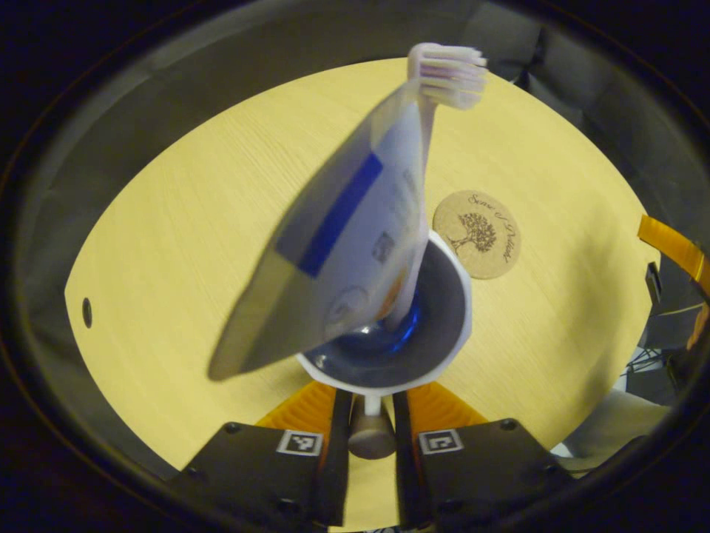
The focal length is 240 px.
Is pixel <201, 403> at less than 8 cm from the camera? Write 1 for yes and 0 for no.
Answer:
0
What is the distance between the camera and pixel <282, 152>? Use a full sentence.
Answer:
The distance from the camera to pixel <282, 152> comes out to 25.5 cm.
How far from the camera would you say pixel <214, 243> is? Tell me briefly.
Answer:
Pixel <214, 243> lies at roughly 22.7 cm from the camera.
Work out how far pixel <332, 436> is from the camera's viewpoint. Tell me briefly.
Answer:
Pixel <332, 436> sits 6.9 cm from the camera.
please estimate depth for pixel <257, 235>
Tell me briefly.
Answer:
Pixel <257, 235> is at a depth of 22.7 cm.
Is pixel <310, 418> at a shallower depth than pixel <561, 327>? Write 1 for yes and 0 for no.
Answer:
1
